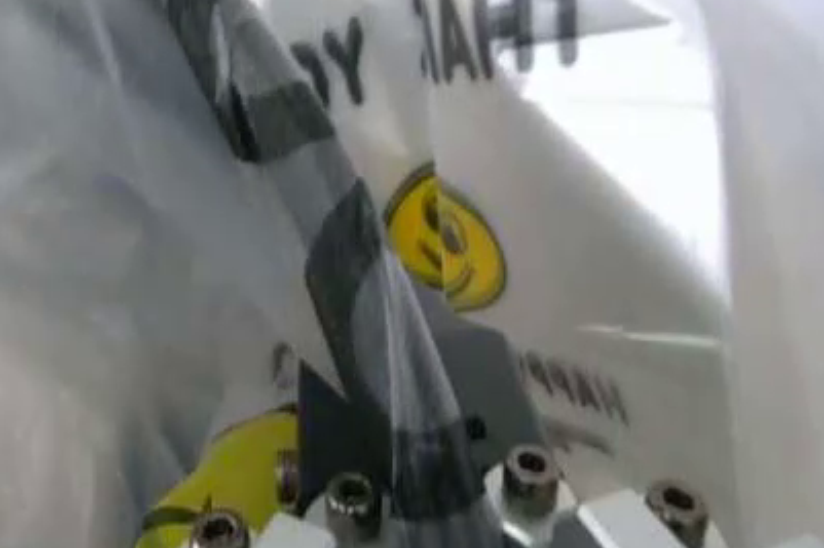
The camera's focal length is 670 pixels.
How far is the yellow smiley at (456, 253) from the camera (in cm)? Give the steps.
Physical span ≈ 7.9 cm
Opposite edges: (396, 193), (498, 295)
Span in pixels = √((498 - 396)² + (295 - 193)²) = 144 px
Depth = focal length × physical span / span in pixels = 670 × 7.9 / 144 = 36.8 cm
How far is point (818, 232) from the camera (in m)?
0.289
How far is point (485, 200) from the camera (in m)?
0.317
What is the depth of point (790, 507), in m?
0.333
